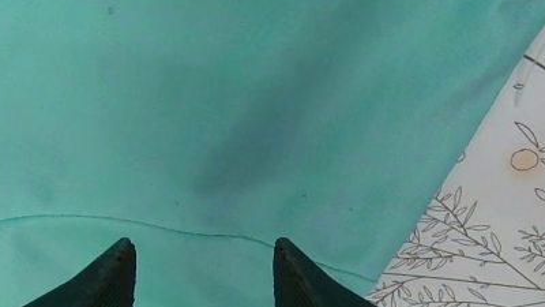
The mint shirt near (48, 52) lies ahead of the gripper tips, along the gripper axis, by 0.079 m.
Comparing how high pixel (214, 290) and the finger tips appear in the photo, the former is lower.
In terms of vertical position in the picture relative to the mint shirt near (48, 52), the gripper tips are further down.
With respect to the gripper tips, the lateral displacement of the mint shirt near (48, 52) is 0.057 m to the left.
